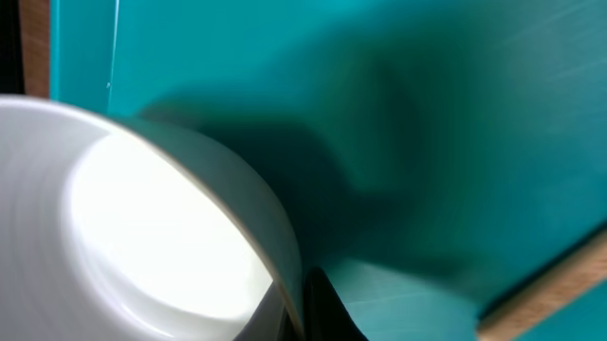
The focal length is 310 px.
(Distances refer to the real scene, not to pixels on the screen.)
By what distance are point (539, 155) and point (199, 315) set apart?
0.446 ft

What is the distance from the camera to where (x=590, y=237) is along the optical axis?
0.246 ft

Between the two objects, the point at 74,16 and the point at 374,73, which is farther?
the point at 74,16

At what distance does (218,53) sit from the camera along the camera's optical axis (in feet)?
0.351

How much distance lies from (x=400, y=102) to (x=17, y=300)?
0.160 m

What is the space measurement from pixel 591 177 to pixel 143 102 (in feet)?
0.482

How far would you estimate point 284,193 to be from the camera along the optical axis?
11.3 centimetres

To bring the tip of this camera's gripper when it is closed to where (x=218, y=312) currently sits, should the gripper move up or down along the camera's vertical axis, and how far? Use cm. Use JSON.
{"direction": "down", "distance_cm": 2.6}

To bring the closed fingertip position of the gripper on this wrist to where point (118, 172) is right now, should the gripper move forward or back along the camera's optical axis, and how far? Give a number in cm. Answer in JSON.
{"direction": "forward", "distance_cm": 2.7}

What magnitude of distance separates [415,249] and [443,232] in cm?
1.0

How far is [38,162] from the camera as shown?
0.111 meters

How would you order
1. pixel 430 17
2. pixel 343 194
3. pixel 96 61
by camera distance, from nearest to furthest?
pixel 430 17, pixel 343 194, pixel 96 61

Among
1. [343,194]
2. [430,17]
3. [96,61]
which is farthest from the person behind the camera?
[96,61]

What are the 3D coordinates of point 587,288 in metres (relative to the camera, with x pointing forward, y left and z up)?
(0.076, -0.071, -0.030)

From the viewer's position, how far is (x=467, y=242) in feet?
0.285

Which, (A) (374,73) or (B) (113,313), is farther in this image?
(B) (113,313)

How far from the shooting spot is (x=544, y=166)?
0.075 meters

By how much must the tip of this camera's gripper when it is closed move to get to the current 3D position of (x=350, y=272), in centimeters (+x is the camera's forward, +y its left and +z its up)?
(1.2, -1.7, -0.1)

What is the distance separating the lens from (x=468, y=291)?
0.298 ft

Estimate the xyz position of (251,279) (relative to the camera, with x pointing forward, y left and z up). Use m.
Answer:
(0.118, 0.019, -0.042)

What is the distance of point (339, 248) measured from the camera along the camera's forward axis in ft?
0.351

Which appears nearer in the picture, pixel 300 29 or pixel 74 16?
pixel 300 29

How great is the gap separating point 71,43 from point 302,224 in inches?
4.46

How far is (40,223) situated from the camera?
0.402ft

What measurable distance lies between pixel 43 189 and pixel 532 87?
166mm

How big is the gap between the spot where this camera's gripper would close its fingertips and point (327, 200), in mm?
28

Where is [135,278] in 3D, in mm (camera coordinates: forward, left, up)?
(137, 74, -49)
